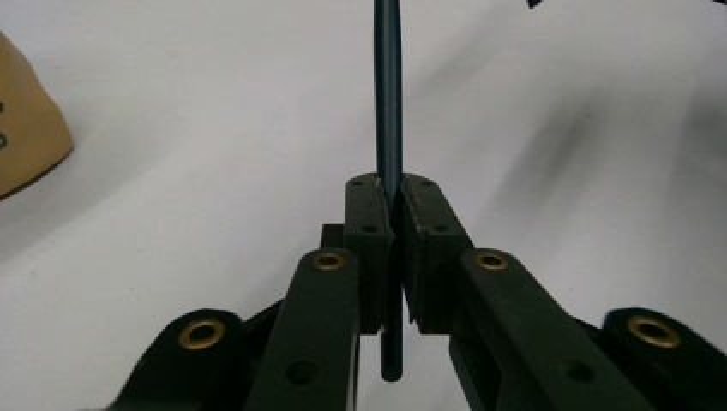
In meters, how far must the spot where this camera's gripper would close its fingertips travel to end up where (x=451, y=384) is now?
0.075

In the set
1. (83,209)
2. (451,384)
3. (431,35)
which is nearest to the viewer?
(451,384)

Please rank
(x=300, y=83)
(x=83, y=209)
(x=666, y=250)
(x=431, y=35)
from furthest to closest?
(x=431, y=35) > (x=300, y=83) > (x=666, y=250) > (x=83, y=209)

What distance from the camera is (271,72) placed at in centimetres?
23.6

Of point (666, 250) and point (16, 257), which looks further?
point (666, 250)

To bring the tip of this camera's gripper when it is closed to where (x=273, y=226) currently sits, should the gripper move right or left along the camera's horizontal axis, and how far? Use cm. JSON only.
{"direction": "left", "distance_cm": 5.1}

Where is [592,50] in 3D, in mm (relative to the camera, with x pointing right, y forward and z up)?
(184, 296, 125)

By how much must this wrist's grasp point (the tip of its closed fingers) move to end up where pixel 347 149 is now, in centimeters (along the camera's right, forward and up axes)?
(-1.9, 9.2, 3.2)

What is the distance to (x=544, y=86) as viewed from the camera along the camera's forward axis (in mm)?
260

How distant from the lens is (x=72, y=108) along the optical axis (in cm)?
20.0

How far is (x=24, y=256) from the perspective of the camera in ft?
0.492

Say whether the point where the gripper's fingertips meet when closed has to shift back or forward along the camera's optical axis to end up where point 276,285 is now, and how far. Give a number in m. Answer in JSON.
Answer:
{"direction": "forward", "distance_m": 0.043}

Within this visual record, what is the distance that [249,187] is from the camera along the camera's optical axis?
0.596 ft

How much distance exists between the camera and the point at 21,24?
0.237 meters

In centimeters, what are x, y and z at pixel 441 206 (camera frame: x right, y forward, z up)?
(1.8, 8.8, 0.0)

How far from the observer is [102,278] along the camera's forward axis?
0.485 ft

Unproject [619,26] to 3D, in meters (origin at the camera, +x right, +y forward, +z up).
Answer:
(0.226, 0.325, 0.158)

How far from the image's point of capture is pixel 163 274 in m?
0.151

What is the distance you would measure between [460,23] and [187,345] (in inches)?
12.28

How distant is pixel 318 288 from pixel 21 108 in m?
0.168

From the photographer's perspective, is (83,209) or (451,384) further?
(83,209)

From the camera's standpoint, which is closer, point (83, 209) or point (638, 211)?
point (83, 209)

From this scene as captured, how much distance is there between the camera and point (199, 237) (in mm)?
163

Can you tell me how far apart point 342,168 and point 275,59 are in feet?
0.336

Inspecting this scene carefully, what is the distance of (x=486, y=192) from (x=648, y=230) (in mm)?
87

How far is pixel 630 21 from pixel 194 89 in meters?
0.373

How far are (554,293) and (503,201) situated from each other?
52mm
